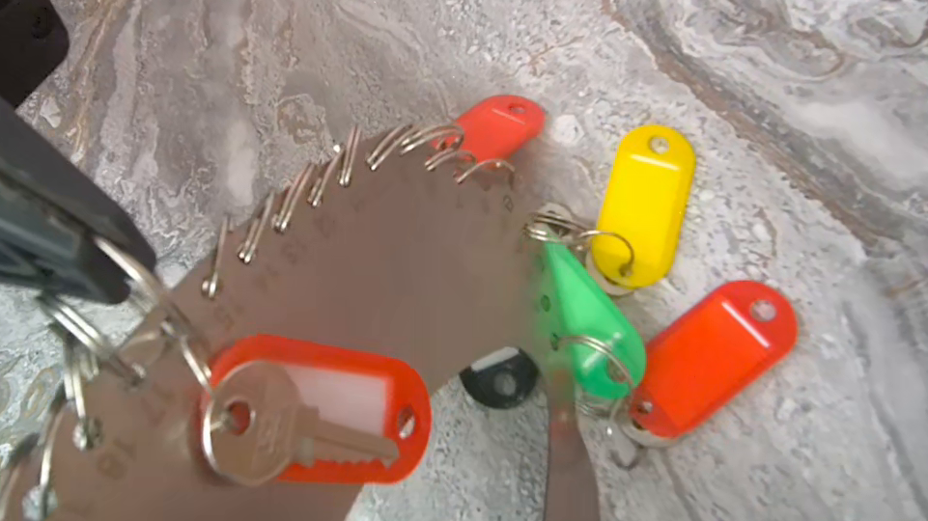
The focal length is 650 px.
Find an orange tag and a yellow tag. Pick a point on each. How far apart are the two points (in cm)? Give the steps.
Orange tag: pixel (716, 356), depth ≈ 16.7 cm
Yellow tag: pixel (646, 205), depth ≈ 18.5 cm
Offset across the image ≈ 3.8 cm
Depth offset = 18.5 - 16.7 = 1.8 cm
Distance = √(offset across the image² + depth offset²) = √(3.8² + 1.8²) = 4.2 cm
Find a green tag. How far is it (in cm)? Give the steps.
Position in the image: (585, 320)
Edge pixels: (541, 275), (632, 391)
Size in the image = √((632 - 541)² + (391 - 275)²) = 147 px
True size ≈ 3.6 cm
Distance = focal length · true size / size in the image = 650 · 3.6 / 147 = 15.9 cm
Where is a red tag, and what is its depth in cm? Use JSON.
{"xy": [496, 127], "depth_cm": 20.1}
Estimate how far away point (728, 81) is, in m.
0.199
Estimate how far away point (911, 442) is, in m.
0.155
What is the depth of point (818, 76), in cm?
19.2
